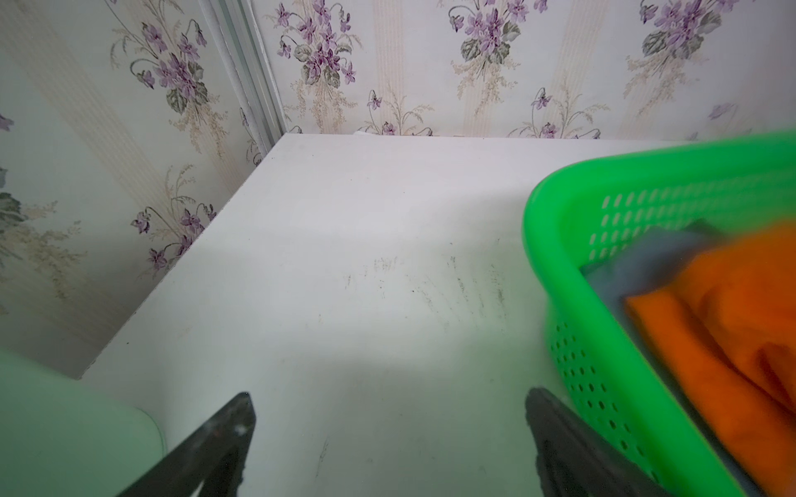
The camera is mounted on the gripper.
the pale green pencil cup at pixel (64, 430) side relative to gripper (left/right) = left
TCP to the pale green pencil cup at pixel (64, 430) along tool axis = 11 millimetres
